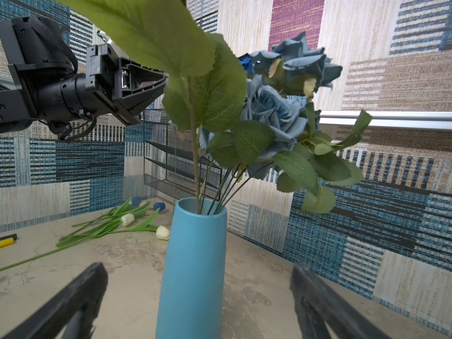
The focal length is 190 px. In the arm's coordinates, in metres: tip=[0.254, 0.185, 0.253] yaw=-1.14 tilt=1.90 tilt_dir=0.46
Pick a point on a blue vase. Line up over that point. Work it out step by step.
Blue vase: at (192, 284)
Spot straight below the gripper: below the image
Error right in the image ≈ 0.007 m
Error up in the image ≈ 0.128 m
Image right, in the arm's axes = (cos(yaw), sin(yaw)) = (cos(-1.14), sin(-1.14)) = (0.418, -0.909)
Image up, in the arm's axes = (-sin(yaw), cos(yaw)) = (0.909, 0.418)
Move = error right × image right + error up × image up = 0.007 × (0.418, -0.909) + 0.128 × (0.909, 0.418) = (0.119, 0.047) m
Target = tip + move = (0.254, 0.185) + (0.119, 0.047) = (0.373, 0.232) m
Length of the move = √(0.119² + 0.047²) = 0.128 m
Already lined up (within 0.02 m)? 0.128 ≥ 0.02, so no
